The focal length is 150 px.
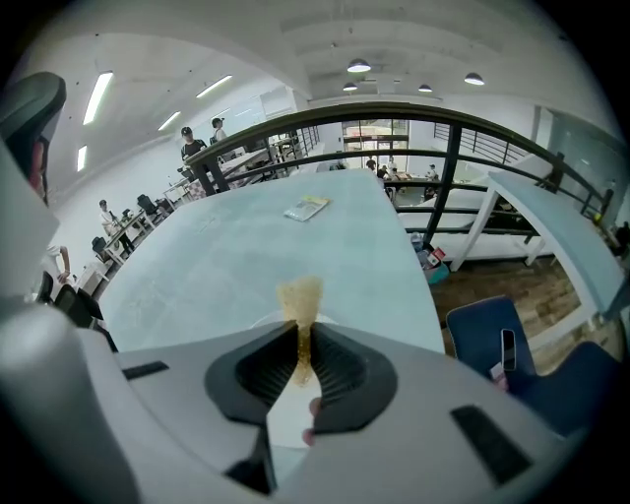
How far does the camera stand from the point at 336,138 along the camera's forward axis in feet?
17.148

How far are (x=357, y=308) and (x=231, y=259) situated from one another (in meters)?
0.264

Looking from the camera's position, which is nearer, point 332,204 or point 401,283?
point 401,283

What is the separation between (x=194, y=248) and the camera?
373 mm

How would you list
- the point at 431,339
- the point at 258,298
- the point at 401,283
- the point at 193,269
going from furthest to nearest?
the point at 193,269 > the point at 258,298 > the point at 401,283 > the point at 431,339

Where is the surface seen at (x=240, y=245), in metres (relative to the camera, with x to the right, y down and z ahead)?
(-0.153, -0.014, 0.329)

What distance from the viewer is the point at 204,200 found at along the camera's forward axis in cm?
71.3

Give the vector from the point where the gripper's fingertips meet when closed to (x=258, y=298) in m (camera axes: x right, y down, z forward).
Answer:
(-0.068, 0.021, 0.115)

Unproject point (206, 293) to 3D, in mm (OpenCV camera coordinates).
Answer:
(-191, 81, 247)

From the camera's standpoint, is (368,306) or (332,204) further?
(332,204)

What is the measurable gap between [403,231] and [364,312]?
180 mm

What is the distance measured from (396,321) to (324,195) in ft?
1.204

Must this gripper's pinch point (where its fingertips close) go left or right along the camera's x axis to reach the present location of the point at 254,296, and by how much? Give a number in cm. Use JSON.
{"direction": "left", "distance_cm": 7.6}

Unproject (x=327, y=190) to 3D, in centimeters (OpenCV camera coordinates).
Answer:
(6.4, -18.9, 43.9)

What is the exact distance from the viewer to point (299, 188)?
1.616 ft

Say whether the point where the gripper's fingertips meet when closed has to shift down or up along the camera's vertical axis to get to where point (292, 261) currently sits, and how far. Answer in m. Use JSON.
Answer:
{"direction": "up", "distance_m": 0.035}

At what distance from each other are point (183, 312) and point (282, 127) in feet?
2.609

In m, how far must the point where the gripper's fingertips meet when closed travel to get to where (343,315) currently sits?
0.093

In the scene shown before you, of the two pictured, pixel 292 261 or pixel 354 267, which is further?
pixel 292 261

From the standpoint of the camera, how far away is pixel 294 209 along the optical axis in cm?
38.6

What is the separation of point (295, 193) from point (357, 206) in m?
0.217

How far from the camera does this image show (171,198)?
389.6cm

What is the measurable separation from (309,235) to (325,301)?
0.148 m

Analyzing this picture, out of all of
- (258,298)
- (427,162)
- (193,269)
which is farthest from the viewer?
(427,162)

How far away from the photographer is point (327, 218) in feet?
1.096

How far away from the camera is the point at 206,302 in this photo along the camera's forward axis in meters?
0.232

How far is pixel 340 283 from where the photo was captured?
0.211 metres
